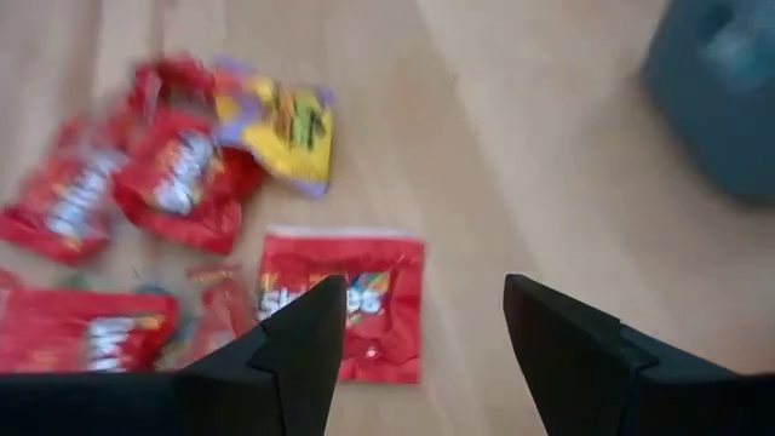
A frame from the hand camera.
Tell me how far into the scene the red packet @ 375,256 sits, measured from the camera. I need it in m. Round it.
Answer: 0.19 m
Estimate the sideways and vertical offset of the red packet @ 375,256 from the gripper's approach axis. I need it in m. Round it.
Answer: Left: 0.02 m; down: 0.03 m
